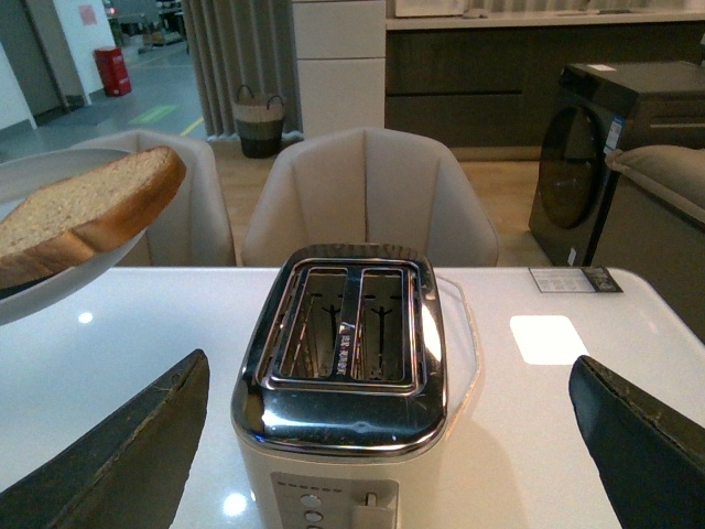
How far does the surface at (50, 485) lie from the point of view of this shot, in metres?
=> 0.062 m
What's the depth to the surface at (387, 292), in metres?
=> 0.440 m
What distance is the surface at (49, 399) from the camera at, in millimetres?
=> 542 mm
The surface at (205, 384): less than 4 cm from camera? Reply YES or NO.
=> NO
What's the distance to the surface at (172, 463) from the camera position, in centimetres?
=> 8.3 cm
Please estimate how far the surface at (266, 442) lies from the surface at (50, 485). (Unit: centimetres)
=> 23.1 cm
